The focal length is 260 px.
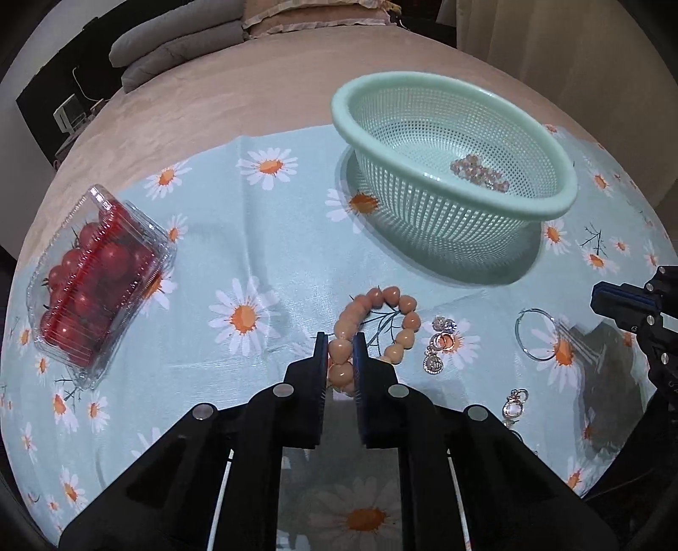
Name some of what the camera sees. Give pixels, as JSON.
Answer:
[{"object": "peach bead bracelet", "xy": [382, 322]}, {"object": "small bead bracelet", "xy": [479, 172]}, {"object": "mint green mesh basket", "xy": [547, 199]}]

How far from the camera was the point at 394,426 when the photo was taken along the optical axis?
68 millimetres

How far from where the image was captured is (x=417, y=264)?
0.18 metres

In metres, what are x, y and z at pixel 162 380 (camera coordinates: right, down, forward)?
(-0.124, 0.074, 0.143)

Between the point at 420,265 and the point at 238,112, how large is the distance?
321mm

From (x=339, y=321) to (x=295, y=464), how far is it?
0.296 ft

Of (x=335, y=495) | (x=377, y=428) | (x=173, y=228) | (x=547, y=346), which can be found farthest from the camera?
(x=173, y=228)

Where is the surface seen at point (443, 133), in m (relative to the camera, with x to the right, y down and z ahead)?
(0.120, -0.164, 0.250)

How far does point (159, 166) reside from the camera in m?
0.25

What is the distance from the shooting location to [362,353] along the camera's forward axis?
10.2 cm

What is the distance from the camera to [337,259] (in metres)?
0.18

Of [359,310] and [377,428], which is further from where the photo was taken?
[359,310]

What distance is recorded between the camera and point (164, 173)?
23.9 cm

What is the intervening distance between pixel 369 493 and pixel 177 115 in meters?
0.56

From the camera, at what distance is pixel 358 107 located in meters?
0.19

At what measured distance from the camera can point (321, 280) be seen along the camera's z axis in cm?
17.7

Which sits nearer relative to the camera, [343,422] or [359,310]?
[343,422]

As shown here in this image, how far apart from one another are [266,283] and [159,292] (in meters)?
0.10
